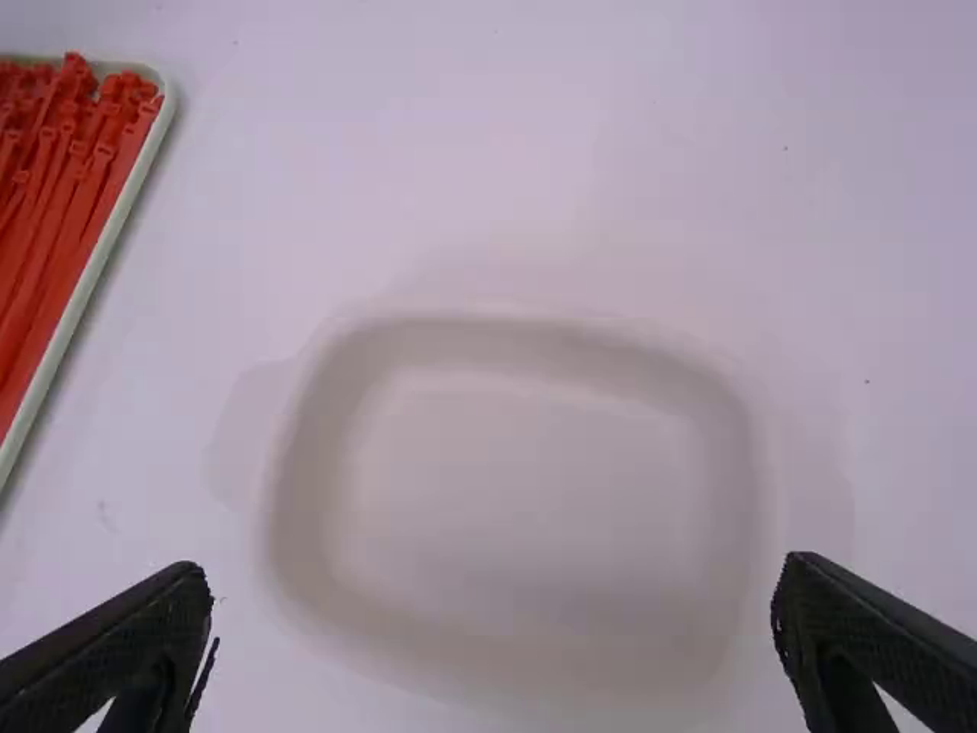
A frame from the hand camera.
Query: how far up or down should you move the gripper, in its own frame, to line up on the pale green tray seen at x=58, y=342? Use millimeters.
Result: down 44
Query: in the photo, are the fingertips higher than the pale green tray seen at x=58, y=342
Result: no
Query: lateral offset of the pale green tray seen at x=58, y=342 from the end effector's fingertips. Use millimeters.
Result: left 219
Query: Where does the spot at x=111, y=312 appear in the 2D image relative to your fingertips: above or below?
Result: above
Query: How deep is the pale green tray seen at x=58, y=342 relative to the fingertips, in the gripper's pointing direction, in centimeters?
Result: 20.4
